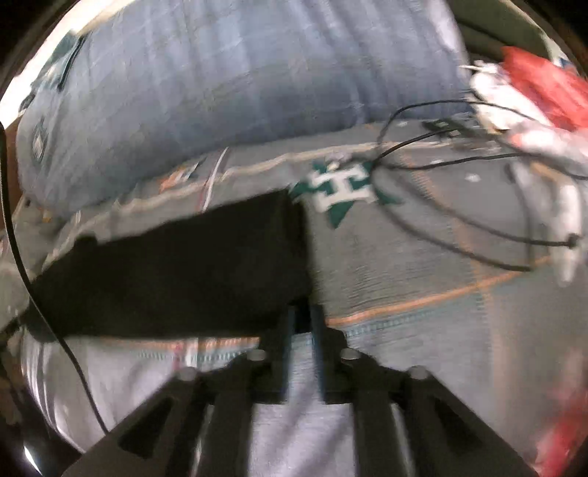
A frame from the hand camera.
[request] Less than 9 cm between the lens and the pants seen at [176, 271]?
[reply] No.
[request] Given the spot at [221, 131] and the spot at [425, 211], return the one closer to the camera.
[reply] Between the spot at [425, 211] and the spot at [221, 131], the nearer to the camera turns out to be the spot at [425, 211].
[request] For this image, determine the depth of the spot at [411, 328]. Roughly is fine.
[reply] From where the picture was taken, the spot at [411, 328] is about 13 cm away.
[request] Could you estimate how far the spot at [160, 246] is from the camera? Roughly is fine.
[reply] The distance between the lens and the spot at [160, 246] is 19 cm.
